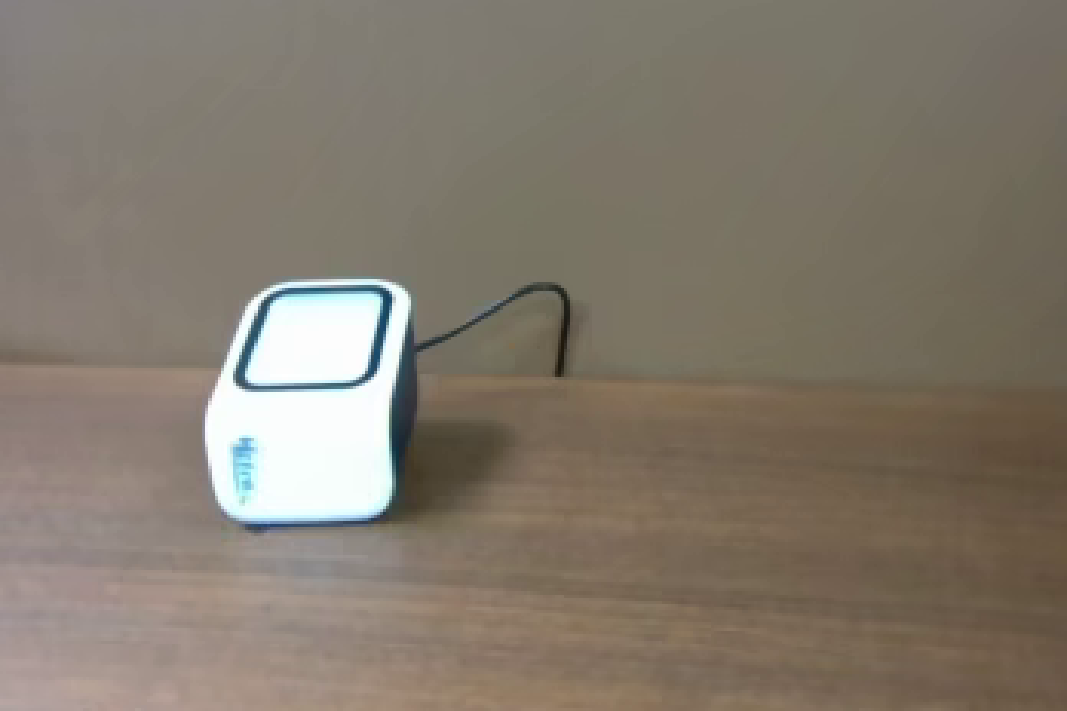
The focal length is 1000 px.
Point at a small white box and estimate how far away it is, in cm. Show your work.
Position in the image: (311, 409)
Edges: (210, 403), (415, 403)
Size in pixels = 415 - 210 = 205 px
Physical size ≈ 9.7 cm
Distance = focal length × physical size / size in pixels = 1000 × 9.7 / 205 = 47.3 cm
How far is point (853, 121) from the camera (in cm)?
55.8
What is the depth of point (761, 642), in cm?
40.3
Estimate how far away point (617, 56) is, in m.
0.558
